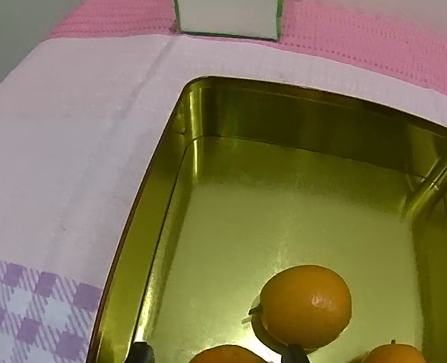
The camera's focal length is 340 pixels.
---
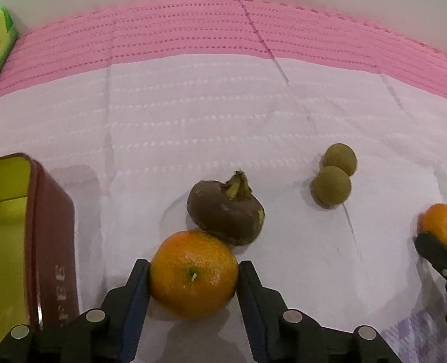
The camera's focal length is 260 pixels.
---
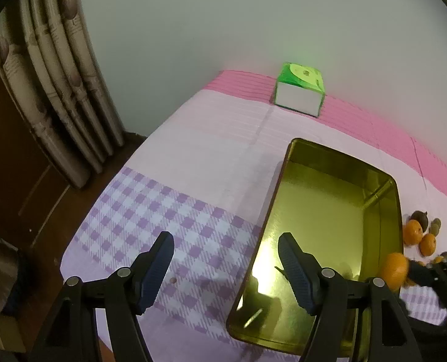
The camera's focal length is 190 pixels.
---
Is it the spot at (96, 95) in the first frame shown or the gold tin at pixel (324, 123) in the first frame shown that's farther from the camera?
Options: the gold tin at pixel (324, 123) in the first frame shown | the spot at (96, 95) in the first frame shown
the spot at (96, 95) in the first frame shown
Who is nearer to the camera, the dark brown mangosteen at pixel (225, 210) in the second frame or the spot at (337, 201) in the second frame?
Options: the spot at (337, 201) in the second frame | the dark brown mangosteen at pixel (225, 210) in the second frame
the dark brown mangosteen at pixel (225, 210) in the second frame
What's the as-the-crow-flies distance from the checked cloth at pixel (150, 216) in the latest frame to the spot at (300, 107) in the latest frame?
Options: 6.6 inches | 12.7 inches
12.7 inches
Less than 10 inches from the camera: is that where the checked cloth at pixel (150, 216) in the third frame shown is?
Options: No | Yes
Yes
